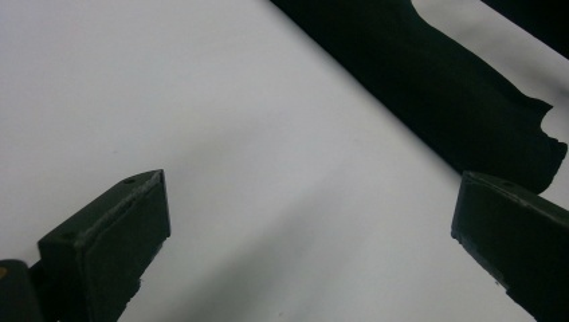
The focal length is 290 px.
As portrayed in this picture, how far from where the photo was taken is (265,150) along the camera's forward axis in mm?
195

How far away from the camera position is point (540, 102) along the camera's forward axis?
1.062 ft

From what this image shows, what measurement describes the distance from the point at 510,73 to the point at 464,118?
208 millimetres

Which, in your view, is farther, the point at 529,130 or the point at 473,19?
the point at 473,19

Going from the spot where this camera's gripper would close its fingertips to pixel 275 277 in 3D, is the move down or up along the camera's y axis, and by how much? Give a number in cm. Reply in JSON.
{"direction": "down", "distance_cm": 5.4}

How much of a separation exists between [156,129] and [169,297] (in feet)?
0.32

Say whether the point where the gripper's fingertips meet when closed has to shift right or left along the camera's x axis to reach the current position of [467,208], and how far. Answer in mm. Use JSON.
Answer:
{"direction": "right", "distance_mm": 44}

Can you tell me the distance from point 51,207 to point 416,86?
26.3 centimetres

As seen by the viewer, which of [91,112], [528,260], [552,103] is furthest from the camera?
[552,103]

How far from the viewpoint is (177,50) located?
221 millimetres

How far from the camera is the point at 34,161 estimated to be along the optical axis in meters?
0.15

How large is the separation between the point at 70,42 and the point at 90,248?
7.97 inches

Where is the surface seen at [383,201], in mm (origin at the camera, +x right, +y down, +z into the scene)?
(68, 28, 201)

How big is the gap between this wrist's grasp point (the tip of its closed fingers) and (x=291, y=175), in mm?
78

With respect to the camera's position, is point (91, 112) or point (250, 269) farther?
point (91, 112)

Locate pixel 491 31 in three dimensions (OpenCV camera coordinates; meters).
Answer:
(0.305, -0.191, 0.425)

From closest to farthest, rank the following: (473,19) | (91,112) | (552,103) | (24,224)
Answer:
(24,224), (91,112), (552,103), (473,19)

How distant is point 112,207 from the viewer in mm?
63

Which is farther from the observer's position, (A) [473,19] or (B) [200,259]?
(A) [473,19]

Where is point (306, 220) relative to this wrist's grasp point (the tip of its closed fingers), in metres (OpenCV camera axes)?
(0.004, 0.029, 0.064)

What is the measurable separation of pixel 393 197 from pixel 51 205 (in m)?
0.20

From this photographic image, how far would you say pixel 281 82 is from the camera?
0.771 ft

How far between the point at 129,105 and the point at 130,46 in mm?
56

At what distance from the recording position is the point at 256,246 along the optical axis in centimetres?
16.0

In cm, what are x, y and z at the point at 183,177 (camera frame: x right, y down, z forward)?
(-5.9, 1.0, 16.9)

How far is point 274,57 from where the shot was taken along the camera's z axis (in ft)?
0.82

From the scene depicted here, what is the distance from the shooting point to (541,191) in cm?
23.9
